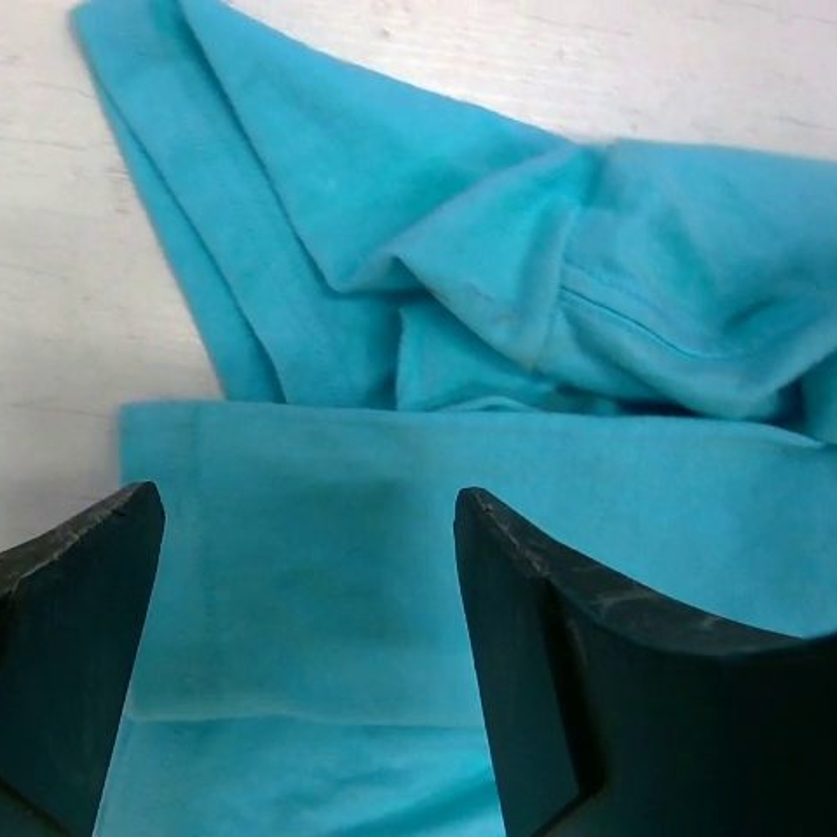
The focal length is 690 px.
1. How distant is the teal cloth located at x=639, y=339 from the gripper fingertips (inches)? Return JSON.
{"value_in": 3.3}
